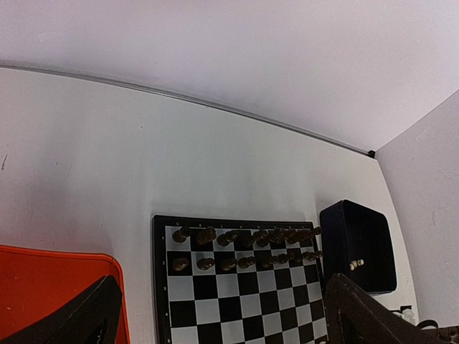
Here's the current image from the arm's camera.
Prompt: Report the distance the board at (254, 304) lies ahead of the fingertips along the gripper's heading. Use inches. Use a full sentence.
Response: In the gripper's forward direction, the gap from the tips to the board at (254, 304) measures 5.0 in.

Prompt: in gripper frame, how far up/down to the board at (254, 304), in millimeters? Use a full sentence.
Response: The gripper's vertical error to the board at (254, 304), expressed in its own frame, is 207 mm down.

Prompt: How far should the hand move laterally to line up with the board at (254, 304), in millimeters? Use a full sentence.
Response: I need to move sideways to line up with the board at (254, 304), and the move is 43 mm to the right.

